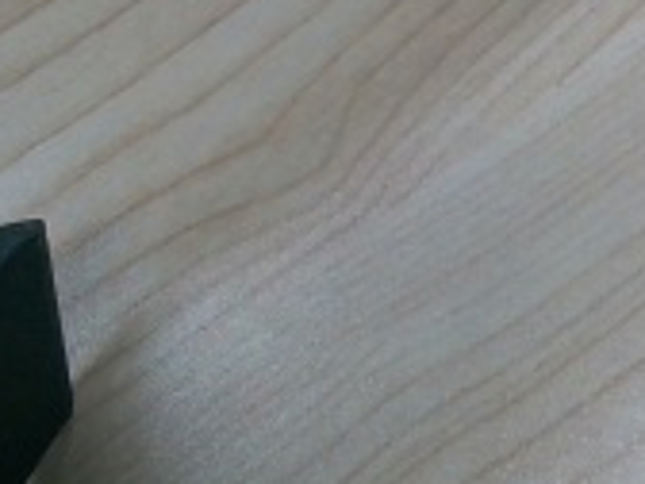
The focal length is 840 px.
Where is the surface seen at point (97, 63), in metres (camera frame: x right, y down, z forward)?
(-0.031, -0.025, 0.121)

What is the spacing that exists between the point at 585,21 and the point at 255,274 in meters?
0.061

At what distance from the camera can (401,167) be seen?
111 mm

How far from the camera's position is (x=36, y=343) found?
0.086 meters

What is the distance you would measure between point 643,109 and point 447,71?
2.8 centimetres

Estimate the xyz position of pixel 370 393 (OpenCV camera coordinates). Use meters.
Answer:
(0.006, 0.018, 0.100)

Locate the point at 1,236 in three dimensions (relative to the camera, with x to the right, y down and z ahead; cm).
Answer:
(-3.1, -0.1, 8.5)

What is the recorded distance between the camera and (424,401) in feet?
0.324

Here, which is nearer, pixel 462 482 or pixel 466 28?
pixel 462 482

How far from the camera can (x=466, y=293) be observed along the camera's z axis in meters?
0.104

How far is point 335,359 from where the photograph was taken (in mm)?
101

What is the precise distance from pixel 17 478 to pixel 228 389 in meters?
0.025

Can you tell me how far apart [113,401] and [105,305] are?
12 mm

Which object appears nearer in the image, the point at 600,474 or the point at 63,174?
the point at 600,474

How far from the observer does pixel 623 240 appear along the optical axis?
10.5 centimetres

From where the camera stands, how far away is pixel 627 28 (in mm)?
118

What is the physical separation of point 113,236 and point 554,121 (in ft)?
0.200

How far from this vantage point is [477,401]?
0.322 ft

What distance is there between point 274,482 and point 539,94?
6.3cm

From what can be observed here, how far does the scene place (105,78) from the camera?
4.72 inches
